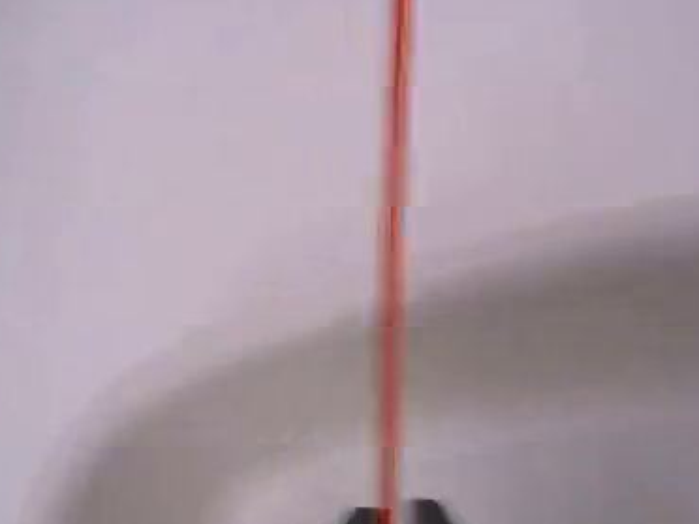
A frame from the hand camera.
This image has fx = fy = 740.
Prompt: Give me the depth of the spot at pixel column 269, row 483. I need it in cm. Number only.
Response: 17.8

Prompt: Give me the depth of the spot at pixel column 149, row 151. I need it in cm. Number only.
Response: 26.9

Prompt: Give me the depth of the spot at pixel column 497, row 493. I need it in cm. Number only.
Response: 15.4

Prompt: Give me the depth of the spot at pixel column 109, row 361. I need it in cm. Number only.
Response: 23.0

